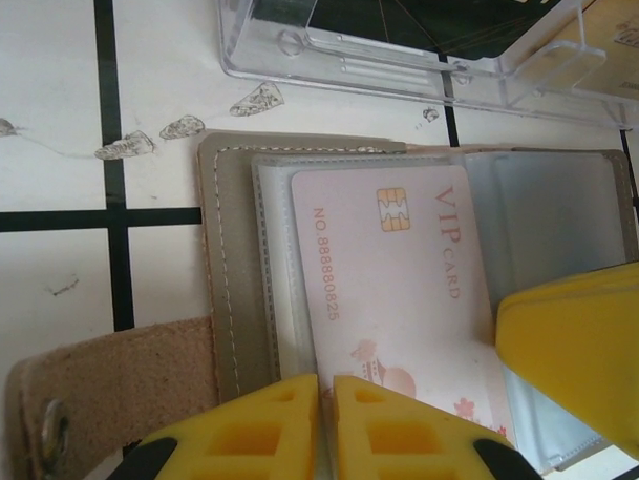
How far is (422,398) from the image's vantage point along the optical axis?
103 mm

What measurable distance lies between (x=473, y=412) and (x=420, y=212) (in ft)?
0.179

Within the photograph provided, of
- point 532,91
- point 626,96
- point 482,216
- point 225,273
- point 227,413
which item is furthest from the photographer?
point 626,96

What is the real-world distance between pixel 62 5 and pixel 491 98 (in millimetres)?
127

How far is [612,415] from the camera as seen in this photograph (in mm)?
79

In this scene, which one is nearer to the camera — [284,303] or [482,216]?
[284,303]

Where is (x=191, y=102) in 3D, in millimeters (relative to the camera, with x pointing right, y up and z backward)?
(-30, 33, -98)

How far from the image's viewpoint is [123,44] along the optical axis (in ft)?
0.307

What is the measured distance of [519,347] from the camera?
10.0cm

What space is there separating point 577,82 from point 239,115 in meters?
0.129

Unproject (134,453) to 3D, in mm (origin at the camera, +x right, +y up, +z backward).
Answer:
(-28, -32, -61)

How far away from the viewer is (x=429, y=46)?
12.9cm

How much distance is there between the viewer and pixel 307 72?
0.112 m

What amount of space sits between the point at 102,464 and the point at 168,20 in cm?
9.8

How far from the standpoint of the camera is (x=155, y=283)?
0.089m

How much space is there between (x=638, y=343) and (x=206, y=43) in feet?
0.371

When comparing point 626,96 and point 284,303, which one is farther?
point 626,96

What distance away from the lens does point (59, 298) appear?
0.081 meters

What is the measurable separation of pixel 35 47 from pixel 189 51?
32mm

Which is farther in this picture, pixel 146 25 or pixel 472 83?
pixel 472 83

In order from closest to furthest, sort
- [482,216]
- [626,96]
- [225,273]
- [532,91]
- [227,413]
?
1. [227,413]
2. [225,273]
3. [482,216]
4. [532,91]
5. [626,96]

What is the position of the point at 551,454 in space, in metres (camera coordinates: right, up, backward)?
(0.067, -0.062, -0.119)

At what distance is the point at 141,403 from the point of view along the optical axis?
0.083m
